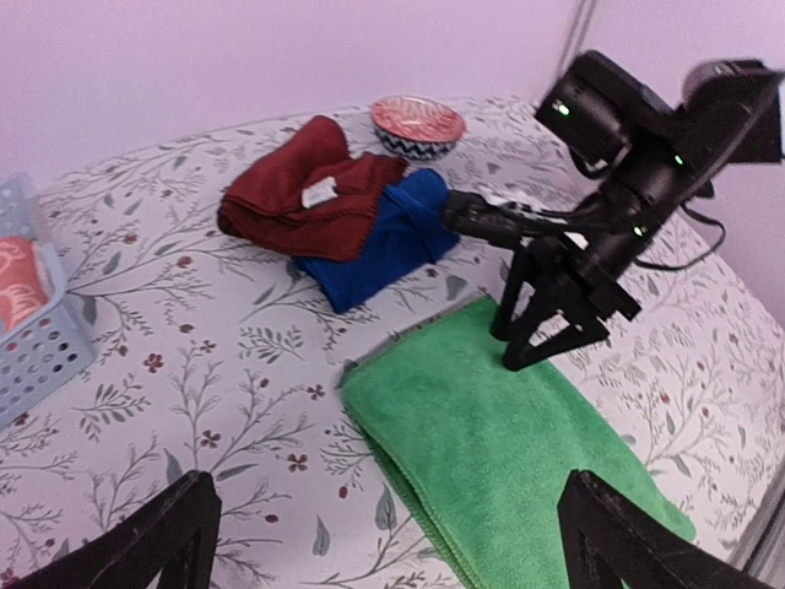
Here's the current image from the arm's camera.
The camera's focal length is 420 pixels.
Prompt: Drag the basket near x=47, y=350 horizontally toward the nearest side edge of the frame. Which of its sides is at the back, right or left?
Response: Right.

Prompt: Hooking the basket near x=47, y=350 and towing it leftward across the picture would take it which way, away from the centre or toward the centre?
Response: Away from the centre.

